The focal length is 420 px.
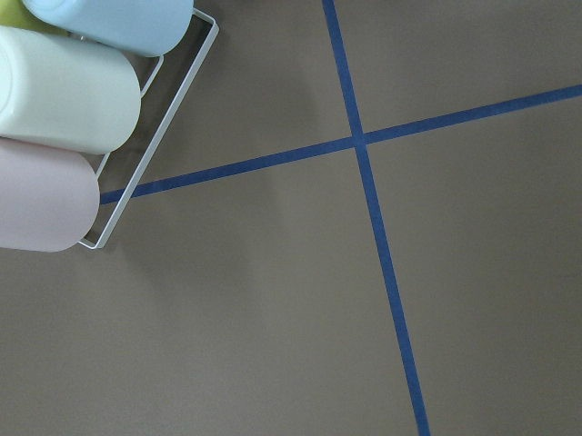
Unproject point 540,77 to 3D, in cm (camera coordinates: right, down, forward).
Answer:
(22.2, -12.7, 37.5)

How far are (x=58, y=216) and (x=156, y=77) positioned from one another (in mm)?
178

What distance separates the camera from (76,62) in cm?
26.6

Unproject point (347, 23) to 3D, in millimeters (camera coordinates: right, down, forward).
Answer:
(51, -180, 386)

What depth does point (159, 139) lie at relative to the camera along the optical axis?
1.291 ft

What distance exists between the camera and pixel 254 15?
0.391 m

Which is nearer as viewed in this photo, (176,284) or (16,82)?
(16,82)

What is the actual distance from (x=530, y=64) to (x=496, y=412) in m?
0.313

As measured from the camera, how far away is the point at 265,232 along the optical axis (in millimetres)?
390

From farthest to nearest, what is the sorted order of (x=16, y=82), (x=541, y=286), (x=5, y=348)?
(x=5, y=348) → (x=541, y=286) → (x=16, y=82)

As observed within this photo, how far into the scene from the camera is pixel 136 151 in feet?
1.295

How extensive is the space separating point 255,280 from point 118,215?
0.142m

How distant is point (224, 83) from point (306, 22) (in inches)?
3.70

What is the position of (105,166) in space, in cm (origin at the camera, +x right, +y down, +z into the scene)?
(-17.4, -5.1, 39.6)

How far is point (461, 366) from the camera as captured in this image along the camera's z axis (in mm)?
379

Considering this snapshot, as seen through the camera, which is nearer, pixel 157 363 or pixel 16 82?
pixel 16 82

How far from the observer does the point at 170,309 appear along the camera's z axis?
39.5 centimetres

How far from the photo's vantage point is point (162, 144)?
15.56 inches

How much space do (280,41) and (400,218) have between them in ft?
0.644

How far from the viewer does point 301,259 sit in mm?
388

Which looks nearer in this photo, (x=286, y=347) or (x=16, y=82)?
(x=16, y=82)

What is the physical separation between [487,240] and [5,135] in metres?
0.374

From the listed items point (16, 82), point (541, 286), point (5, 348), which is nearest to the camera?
point (16, 82)
